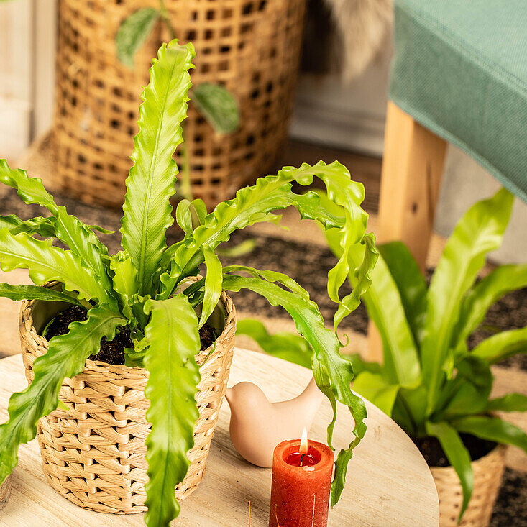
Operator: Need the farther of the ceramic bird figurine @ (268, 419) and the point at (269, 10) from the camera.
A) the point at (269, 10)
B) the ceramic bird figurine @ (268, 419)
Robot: A)
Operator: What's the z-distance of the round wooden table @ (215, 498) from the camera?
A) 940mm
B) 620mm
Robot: A)
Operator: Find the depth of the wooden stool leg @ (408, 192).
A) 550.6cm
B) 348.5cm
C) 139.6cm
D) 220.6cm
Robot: C)
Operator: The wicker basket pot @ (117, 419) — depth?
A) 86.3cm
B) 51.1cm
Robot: A)
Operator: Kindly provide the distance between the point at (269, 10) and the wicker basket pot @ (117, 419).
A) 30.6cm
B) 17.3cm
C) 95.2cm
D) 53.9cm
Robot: C)
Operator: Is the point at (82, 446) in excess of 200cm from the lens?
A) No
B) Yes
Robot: A)
